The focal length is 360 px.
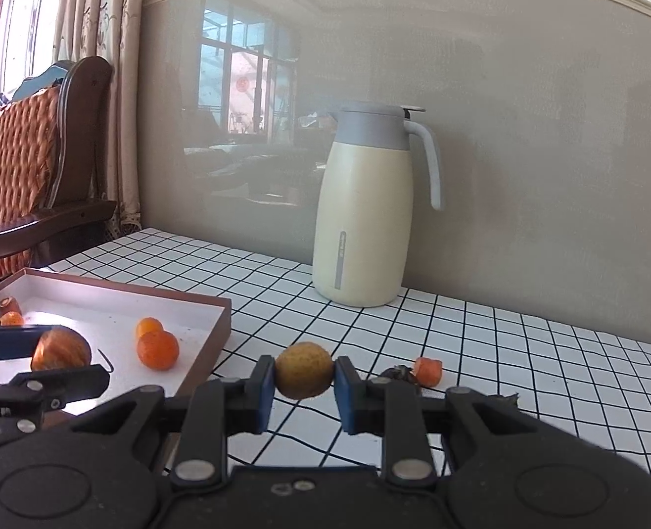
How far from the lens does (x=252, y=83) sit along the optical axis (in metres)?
0.613

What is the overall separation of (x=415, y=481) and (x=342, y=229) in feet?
1.413

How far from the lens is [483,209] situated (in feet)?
1.746

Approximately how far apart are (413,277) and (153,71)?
0.702m

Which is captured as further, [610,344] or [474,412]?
[610,344]

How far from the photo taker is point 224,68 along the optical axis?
62.1cm

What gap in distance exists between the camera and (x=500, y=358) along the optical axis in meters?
0.412

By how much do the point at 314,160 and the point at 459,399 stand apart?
1.880 feet

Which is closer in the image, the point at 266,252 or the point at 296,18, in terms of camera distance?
the point at 296,18

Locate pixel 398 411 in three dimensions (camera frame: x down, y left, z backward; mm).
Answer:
(34, -18, -81)

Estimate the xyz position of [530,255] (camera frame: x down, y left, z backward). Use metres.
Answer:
(-0.017, -0.325, -0.521)

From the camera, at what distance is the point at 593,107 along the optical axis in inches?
16.26

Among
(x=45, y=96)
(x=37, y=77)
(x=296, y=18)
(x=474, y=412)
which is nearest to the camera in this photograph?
(x=474, y=412)

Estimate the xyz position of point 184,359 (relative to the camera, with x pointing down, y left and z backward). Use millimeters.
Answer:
(98, 146, -357)

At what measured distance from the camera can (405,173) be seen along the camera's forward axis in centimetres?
46.4

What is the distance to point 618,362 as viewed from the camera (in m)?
0.397

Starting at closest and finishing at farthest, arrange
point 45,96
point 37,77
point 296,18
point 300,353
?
point 300,353, point 296,18, point 45,96, point 37,77

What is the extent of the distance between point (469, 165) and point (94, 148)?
2.503ft

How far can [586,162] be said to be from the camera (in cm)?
44.4

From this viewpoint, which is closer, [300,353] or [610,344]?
[300,353]

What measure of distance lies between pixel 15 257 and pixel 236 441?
2.488ft

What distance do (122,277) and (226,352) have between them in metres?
0.265

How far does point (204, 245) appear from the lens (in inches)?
26.98
